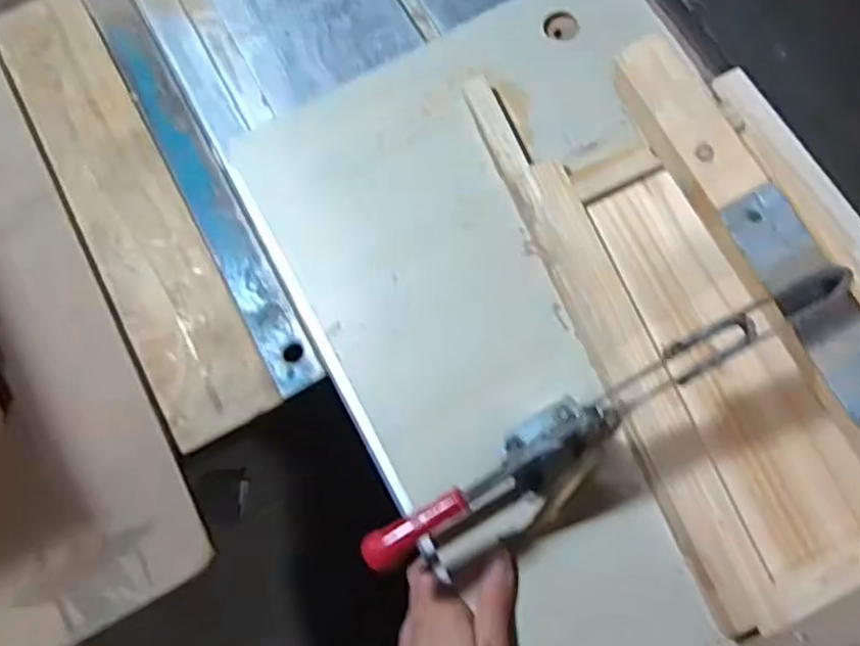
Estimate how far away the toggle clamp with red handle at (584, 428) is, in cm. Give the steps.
Edges: (392, 570), (807, 276)
Physical size ≈ 34.8 cm
Size in pixels = sqrt((807 - 392)^2 + (570 - 276)^2) = 509 px
Focal length ≈ 690 px
Distance = focal length * physical size / size in pixels = 690 * 34.8 / 509 = 47.2 cm
